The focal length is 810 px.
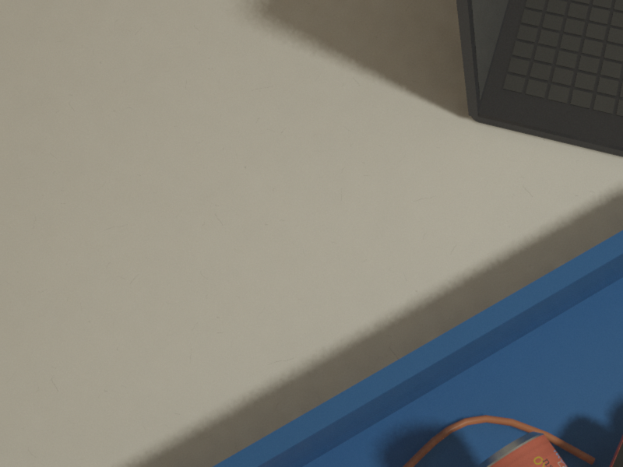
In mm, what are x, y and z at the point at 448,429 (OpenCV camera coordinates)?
(96, 137, 565)

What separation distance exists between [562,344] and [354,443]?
0.17m

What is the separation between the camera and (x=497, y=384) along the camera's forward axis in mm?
583

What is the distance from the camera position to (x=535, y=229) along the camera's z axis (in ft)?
2.11

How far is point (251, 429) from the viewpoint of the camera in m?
0.58

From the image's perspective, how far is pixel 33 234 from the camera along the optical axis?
65.6 centimetres

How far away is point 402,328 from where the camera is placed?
0.61 m

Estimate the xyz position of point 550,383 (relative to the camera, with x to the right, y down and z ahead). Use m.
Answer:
(0.172, 0.108, 0.582)

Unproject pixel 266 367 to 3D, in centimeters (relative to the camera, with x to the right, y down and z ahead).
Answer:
(-3.3, 9.9, 59.8)

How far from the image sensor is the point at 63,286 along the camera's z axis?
2.080 feet

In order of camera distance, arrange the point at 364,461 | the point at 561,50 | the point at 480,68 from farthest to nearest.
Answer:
the point at 561,50
the point at 480,68
the point at 364,461

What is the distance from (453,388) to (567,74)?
29.6cm

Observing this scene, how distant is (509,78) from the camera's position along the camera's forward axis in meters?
0.69

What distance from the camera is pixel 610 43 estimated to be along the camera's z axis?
2.324 feet

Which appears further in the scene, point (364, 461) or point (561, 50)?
point (561, 50)

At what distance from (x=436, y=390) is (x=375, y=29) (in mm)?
340

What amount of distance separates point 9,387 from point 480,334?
1.130 ft

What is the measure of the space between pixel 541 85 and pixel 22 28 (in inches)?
18.70

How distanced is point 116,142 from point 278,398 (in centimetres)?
26.7

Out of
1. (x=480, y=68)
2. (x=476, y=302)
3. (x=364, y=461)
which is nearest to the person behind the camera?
(x=364, y=461)

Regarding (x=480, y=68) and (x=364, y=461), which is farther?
(x=480, y=68)

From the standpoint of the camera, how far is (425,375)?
1.748ft

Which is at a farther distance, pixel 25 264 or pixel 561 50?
pixel 561 50
